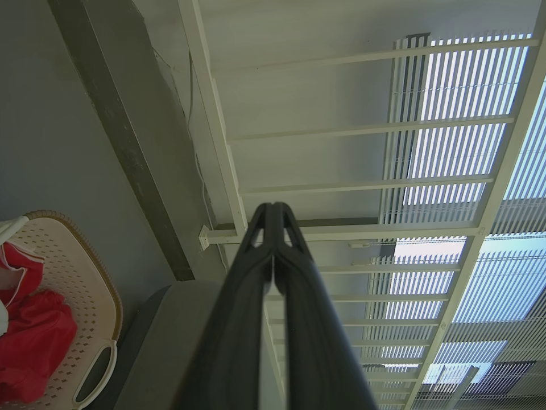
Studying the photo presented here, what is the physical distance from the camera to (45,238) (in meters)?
0.41

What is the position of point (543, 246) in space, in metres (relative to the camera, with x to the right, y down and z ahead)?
(1.174, 0.182, 1.211)

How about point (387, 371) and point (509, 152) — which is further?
point (387, 371)

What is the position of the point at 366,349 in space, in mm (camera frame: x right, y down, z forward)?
(504, 784, 1538)

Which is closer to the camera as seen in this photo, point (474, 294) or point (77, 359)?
point (77, 359)

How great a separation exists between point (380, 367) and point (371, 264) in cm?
84.9

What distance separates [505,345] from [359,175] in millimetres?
1521

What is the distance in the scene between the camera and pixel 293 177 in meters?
1.05

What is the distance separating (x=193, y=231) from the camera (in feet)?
3.24

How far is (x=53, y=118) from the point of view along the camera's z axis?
0.52 m

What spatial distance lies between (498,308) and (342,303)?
0.84 metres

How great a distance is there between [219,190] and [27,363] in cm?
83.0

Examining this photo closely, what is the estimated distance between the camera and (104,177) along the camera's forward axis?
0.66 metres

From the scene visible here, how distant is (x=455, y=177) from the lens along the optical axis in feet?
2.91

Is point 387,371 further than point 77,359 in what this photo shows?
Yes

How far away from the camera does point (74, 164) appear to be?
1.865 feet

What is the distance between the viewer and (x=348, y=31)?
77.6 centimetres

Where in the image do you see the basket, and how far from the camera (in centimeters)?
[86,285], 47.7 centimeters
